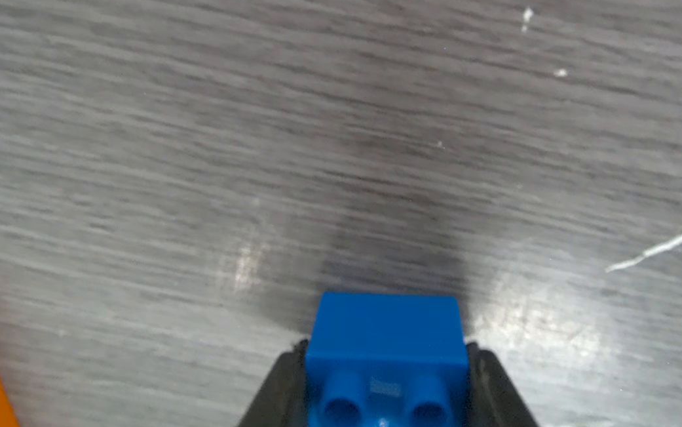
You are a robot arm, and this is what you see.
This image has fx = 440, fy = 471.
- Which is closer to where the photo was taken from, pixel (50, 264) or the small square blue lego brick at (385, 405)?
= small square blue lego brick at (385, 405)
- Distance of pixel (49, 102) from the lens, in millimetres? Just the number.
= 95
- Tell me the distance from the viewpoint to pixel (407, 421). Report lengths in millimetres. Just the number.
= 87
